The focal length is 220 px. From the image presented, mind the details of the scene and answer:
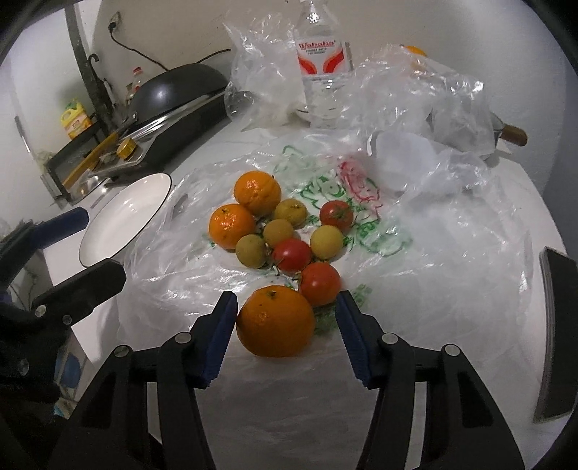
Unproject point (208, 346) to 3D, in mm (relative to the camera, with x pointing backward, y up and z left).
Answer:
(-74, -43, 30)

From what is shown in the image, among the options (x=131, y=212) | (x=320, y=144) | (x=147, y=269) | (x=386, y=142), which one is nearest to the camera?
(x=386, y=142)

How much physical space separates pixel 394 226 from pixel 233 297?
137 millimetres

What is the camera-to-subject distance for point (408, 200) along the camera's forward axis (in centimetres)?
16.0

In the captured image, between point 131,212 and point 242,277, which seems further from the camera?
point 131,212

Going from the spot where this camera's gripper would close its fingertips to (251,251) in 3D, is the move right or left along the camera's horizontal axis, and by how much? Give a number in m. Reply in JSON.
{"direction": "left", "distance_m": 0.027}

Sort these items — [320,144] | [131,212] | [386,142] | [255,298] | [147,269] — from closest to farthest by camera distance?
[255,298], [386,142], [147,269], [320,144], [131,212]

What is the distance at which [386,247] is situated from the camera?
162mm

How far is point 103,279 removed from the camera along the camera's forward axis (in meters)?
0.075

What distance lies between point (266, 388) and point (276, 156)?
0.709 feet

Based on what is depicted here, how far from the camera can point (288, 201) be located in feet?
0.630

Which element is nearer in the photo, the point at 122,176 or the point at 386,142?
the point at 386,142

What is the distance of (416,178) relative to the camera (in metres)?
0.158

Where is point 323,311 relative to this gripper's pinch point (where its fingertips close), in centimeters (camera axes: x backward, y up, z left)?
(-1.2, -1.4, -2.4)

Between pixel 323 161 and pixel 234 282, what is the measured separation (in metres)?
0.138

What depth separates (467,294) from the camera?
112mm

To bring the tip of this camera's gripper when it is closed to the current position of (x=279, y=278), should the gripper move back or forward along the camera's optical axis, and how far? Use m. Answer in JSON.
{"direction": "forward", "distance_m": 0.039}

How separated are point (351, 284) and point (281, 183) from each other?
132mm

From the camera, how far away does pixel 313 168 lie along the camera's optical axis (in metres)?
0.218

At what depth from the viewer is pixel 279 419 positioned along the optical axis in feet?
0.315

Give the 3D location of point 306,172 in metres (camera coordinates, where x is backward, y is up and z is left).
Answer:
(-0.224, 0.066, -0.022)

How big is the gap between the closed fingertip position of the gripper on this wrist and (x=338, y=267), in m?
0.052

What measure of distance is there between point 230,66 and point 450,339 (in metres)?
0.762

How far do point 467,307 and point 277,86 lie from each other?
1.112ft

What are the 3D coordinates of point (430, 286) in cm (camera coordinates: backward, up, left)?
(-12.8, -3.5, -10.1)

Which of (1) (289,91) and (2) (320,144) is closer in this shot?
(2) (320,144)

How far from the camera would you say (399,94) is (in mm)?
146
